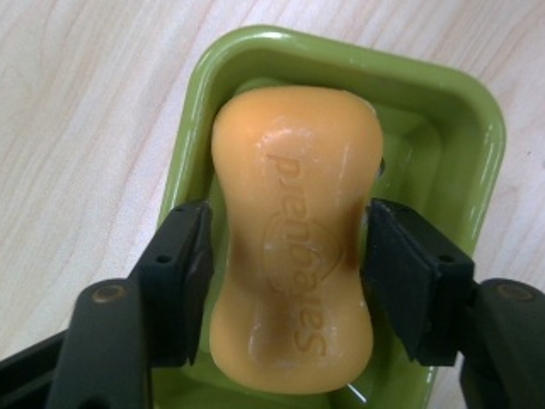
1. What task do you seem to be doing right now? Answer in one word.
Grasping
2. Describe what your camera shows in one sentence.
An orange bar of soap with lettering pressed into it sits in a green tray on a pale wood-grain surface, with two black gripper fingers on either side of it.
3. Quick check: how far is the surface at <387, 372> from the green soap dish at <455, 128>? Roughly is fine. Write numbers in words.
eight centimetres
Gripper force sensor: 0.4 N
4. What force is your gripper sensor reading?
0.4 N
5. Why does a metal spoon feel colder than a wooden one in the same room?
Metal conducts heat away from your hand faster than wood does.
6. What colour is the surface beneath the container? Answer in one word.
Beige
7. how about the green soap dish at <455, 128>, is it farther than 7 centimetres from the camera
yes
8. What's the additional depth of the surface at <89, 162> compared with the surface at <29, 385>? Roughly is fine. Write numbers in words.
eight centimetres
